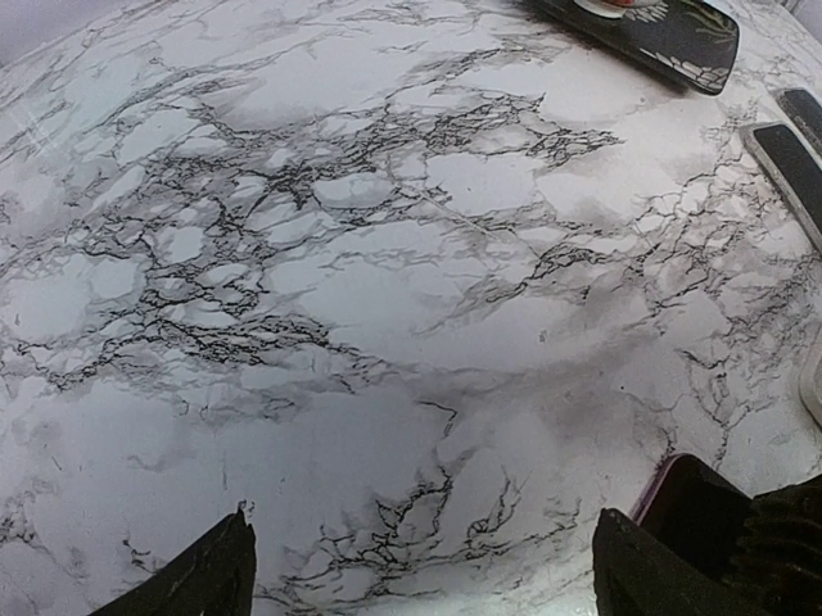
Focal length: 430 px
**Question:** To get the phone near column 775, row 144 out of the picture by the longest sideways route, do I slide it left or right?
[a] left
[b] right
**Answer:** a

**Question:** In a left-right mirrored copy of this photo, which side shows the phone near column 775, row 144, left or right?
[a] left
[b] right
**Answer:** a

